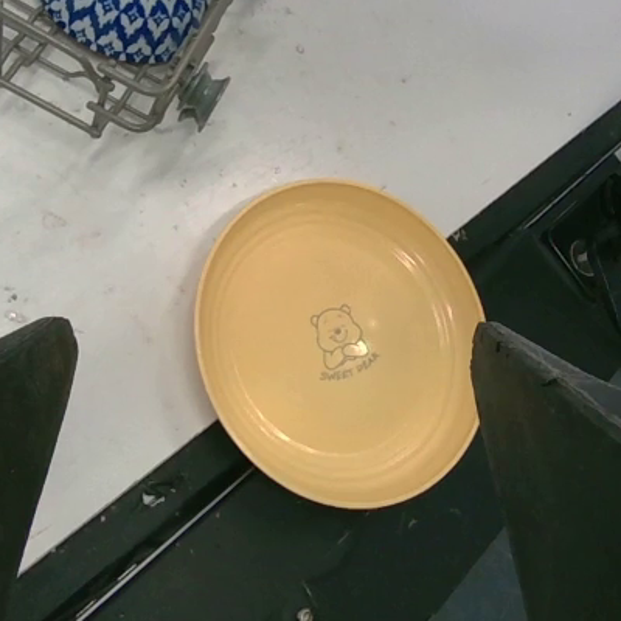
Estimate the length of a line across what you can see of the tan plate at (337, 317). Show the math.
True span ≈ 19.8 cm
Edge pixels: (330, 503), (344, 182)
Span in the image = √((344 − 330)² + (503 − 182)²) = 321 px
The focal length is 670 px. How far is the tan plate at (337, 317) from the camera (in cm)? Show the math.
Depth = focal length × true span ÷ span in the image = 670 × 19.8 ÷ 321 = 41.3 cm
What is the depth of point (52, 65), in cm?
40.7
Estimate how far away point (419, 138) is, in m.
0.516
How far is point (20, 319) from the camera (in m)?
0.358
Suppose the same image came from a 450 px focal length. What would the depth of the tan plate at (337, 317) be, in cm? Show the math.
Depth = focal length × true span ÷ span in the image = 450 × 19.8 ÷ 321 = 27.8 cm
